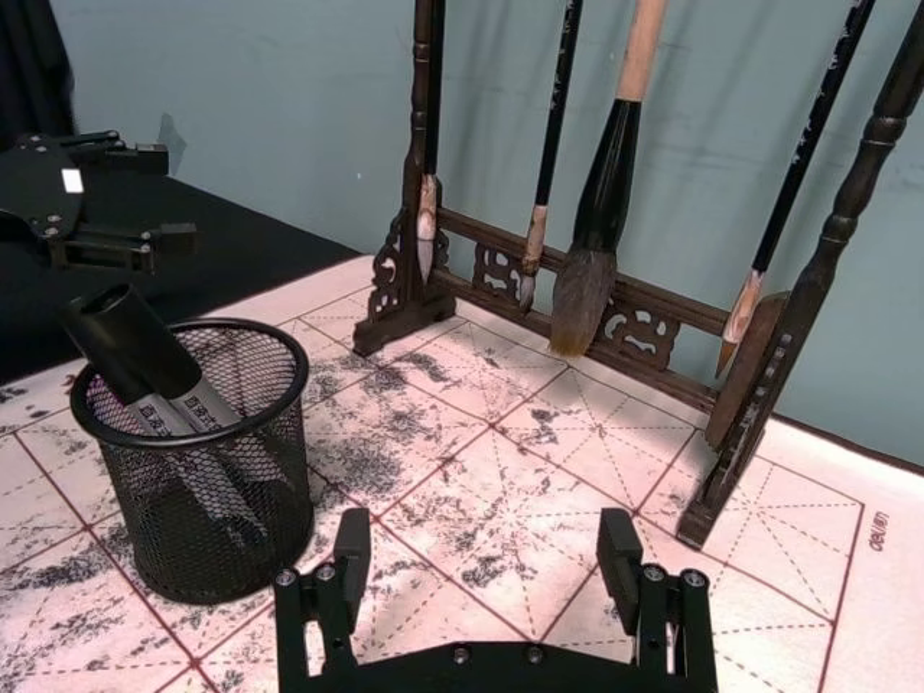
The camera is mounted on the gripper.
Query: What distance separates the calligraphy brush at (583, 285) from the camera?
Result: 30.3 centimetres
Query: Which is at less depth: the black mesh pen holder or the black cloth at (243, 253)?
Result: The black mesh pen holder
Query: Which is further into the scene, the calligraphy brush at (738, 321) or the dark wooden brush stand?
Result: The dark wooden brush stand
